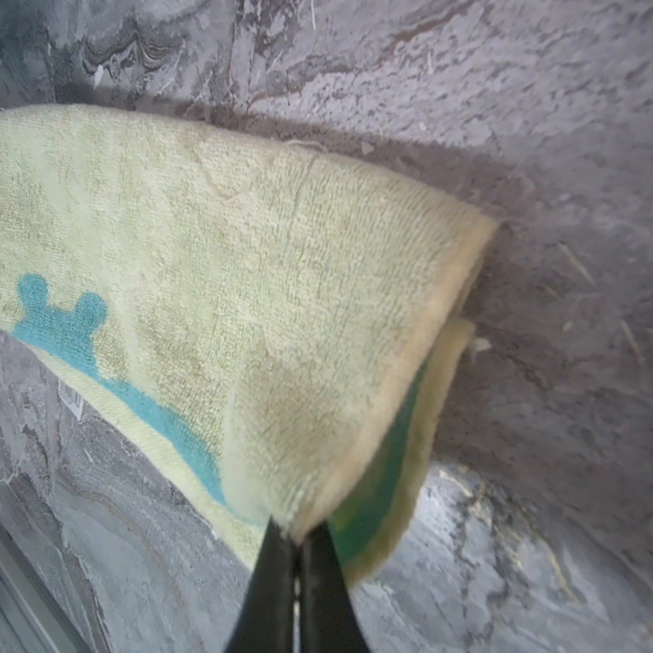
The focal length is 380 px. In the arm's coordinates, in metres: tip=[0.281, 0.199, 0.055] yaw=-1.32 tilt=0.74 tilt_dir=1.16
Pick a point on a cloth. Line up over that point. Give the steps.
Cloth: at (234, 282)
Spot straight below the gripper: (366, 456)
Error right in the image ≈ -0.043 m
Error up in the image ≈ 0.055 m
Image right, in the arm's axes = (cos(yaw), sin(yaw)) = (cos(-1.32), sin(-1.32)) = (0.248, -0.969)
Image up, in the arm's axes = (-sin(yaw), cos(yaw)) = (0.969, 0.248)
Move = error right × image right + error up × image up = -0.043 × (0.248, -0.969) + 0.055 × (0.969, 0.248) = (0.043, 0.055) m
Target = tip + move = (0.281, 0.199) + (0.043, 0.055) = (0.324, 0.254) m
Distance to move = √(0.043² + 0.055²) = 0.070 m
Lined up to begin with (within 0.02 m)? 0.070 ≥ 0.02, so no
